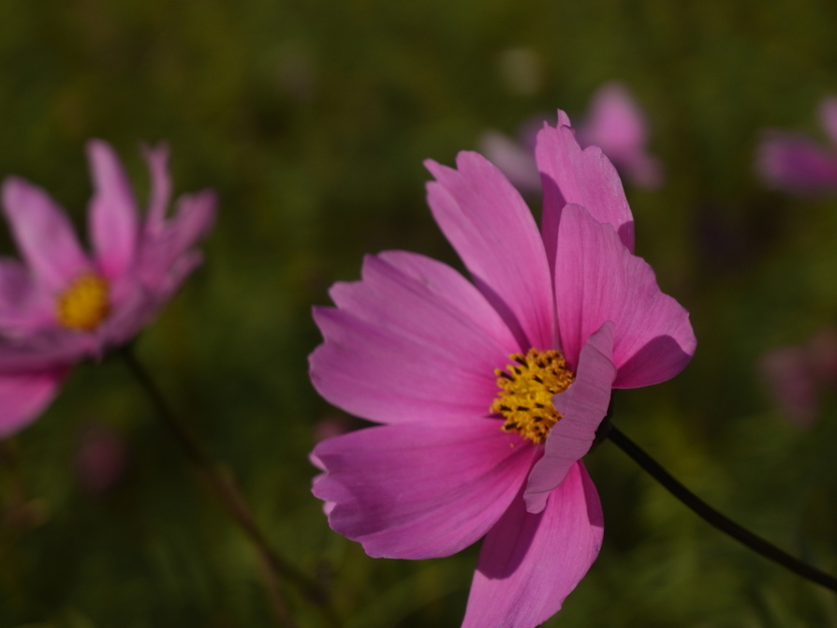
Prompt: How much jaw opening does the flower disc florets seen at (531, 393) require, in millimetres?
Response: 12 millimetres

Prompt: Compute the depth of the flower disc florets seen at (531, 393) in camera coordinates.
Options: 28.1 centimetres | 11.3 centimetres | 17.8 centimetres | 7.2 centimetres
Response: 17.8 centimetres

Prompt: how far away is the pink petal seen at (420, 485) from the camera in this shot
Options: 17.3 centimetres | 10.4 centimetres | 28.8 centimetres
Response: 17.3 centimetres

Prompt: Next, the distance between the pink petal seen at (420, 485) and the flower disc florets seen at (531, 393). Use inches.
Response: 0.8 inches

